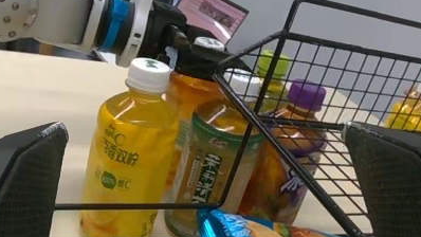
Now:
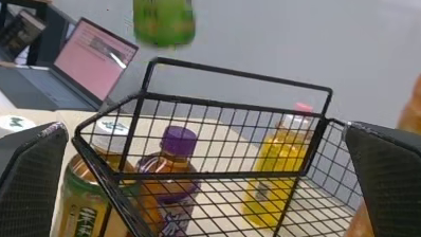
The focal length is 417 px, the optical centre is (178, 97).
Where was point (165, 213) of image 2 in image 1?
[288, 167]
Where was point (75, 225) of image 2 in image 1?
[200, 170]
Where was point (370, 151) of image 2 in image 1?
on the gripper
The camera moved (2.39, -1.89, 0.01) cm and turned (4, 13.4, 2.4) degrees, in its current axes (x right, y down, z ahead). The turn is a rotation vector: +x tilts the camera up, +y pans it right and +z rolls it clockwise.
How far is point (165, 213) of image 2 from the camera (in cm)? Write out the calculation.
Same point in image 1: (288, 167)
Lens distortion: small
Without the rotation = (288, 167) rotated by (-4, -13.4, -2.4) degrees = (192, 192)
Parallax in x = 192 - 165 = 27 px
Pixels from centre = 192 - 178 = 14 px
Depth = (focal length × move right - pixels from centre × move ahead) / parallax = (417 × 2.39 - 14 × 0.01) / 27 = (996.63 - 0.14) / 27 = 996.49 / 27 = 36.9 cm
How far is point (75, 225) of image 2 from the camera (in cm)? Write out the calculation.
Same point in image 1: (200, 170)
Lens distortion: small
Without the rotation = (200, 170) rotated by (-4, -13.4, -2.4) degrees = (105, 203)
Parallax in x = 105 - 75 = 30 px
Pixels from centre = 105 - 178 = -73 px
Depth = (focal length × move right - pixels from centre × move ahead) / parallax = (417 × 2.39 - (-73) × 0.01) / 30 = (996.63 - (-0.73)) / 30 = 997.36 / 30 = 33.2 cm
